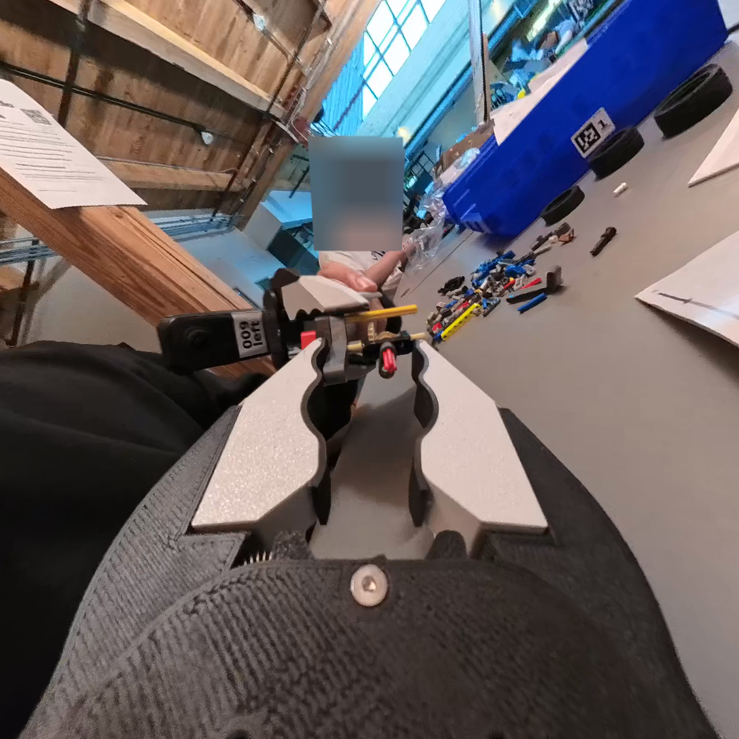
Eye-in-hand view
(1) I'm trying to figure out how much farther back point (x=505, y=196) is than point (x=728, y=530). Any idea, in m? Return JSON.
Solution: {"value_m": 0.314}
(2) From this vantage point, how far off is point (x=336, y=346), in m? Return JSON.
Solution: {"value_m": 0.151}
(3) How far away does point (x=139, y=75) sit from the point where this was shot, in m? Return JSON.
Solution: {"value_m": 2.755}
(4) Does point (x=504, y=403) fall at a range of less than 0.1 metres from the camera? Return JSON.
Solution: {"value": false}
